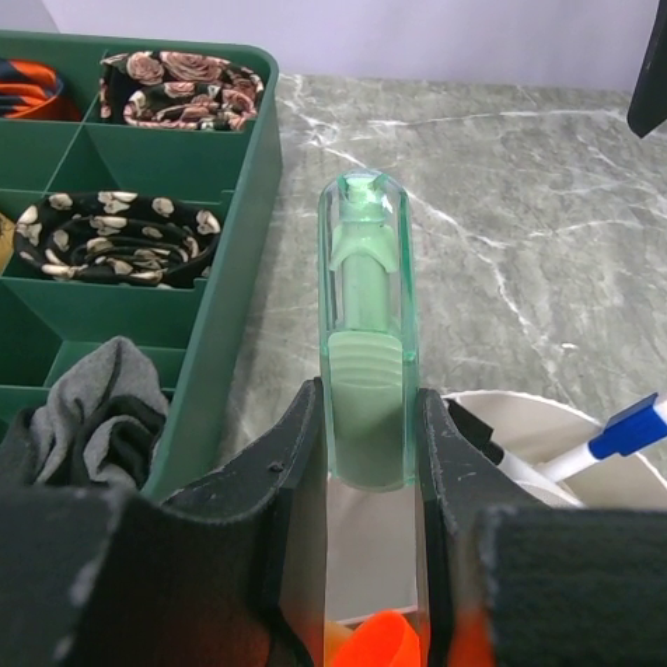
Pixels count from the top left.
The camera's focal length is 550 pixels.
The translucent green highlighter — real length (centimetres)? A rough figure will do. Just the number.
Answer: 8
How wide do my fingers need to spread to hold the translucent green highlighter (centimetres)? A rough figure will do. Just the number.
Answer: 2
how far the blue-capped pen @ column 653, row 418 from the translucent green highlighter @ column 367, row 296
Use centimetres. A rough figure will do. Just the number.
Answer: 12
